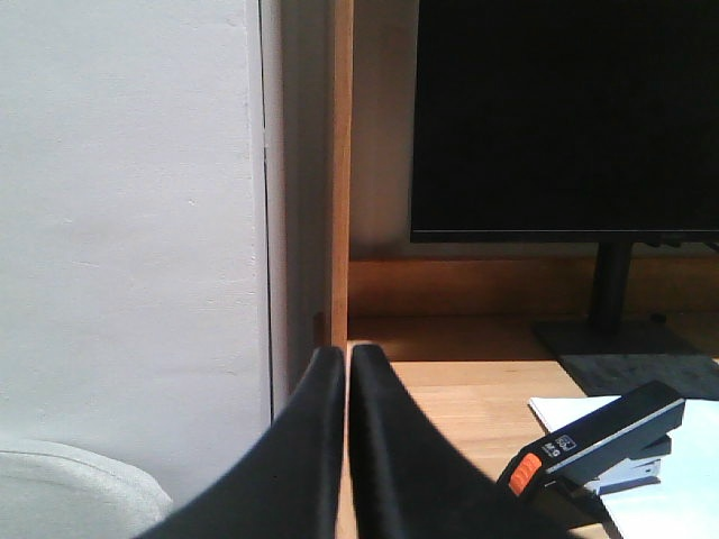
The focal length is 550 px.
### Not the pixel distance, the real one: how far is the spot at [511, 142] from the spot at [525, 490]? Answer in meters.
0.319 meters.

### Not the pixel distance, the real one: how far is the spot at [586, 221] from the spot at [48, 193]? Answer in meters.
0.504 meters.

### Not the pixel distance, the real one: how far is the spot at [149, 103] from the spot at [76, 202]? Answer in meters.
0.101 meters.

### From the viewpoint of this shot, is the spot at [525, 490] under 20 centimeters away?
Nope.

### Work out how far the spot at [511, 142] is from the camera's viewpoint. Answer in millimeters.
551 millimeters.

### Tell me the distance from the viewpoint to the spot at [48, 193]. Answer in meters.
0.447 meters.

